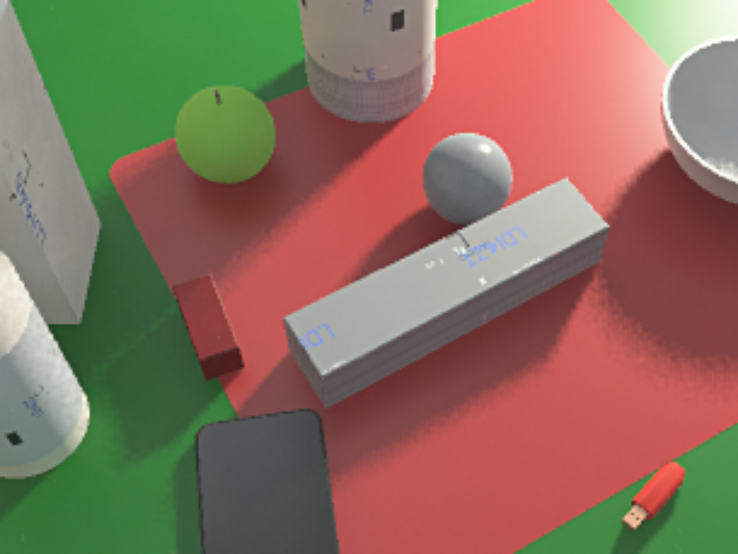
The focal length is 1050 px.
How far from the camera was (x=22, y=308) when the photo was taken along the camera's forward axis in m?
0.500

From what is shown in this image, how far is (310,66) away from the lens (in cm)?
70.6

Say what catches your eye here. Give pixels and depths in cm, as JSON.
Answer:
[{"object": "ball", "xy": [465, 177], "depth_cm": 62.3}]

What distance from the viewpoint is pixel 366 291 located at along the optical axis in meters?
0.595

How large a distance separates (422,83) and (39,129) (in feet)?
0.839

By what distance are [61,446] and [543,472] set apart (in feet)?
0.851

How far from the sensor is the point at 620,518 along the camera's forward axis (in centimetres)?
55.4

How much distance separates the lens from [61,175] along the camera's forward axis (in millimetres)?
600

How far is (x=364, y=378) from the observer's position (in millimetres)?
593

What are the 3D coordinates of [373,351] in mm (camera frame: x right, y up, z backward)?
(3, -41, -575)

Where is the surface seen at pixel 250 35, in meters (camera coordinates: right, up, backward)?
(-0.083, 0.172, -0.765)

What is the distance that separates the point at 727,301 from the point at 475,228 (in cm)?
16.5

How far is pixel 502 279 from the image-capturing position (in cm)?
59.7

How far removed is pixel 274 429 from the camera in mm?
582
